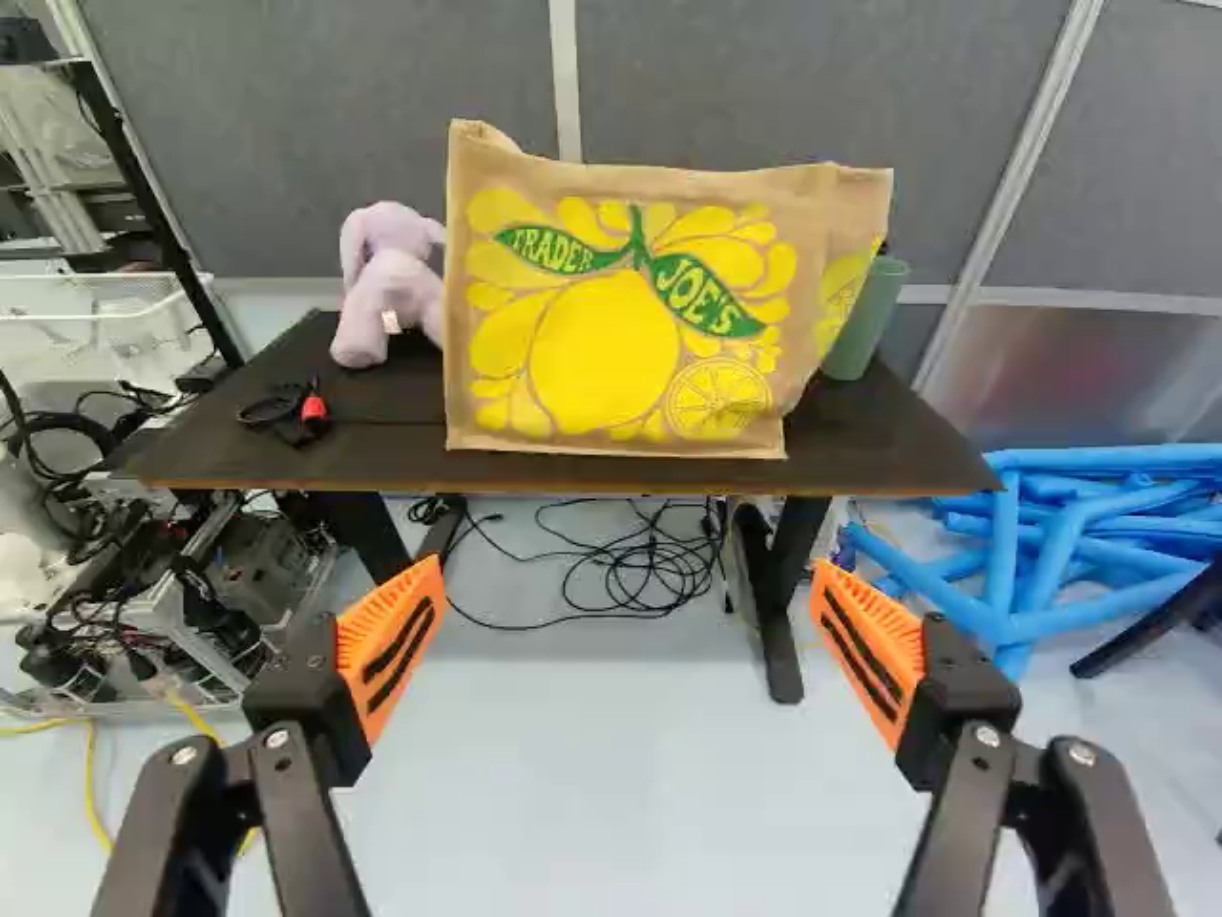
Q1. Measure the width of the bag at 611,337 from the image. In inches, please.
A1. 12.4 in

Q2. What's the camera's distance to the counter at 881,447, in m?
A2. 0.614 m

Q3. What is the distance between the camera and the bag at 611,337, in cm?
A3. 53.5 cm

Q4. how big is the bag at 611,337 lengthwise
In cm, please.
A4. 45.1 cm

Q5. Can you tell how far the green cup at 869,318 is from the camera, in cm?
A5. 66.5 cm

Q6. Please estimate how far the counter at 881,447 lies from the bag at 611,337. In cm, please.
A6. 38.8 cm

